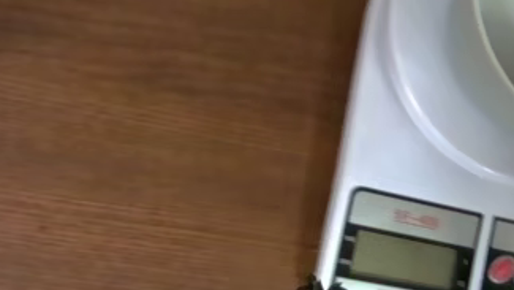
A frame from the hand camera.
**To find the scale at (473, 224) in a copy of this photo flipped top-to-bottom, should you look on the left or right?**
Right.

**Cropping away the half of the image with the part of the scale at (473, 224), which half would be kept, left or right?**
Left.

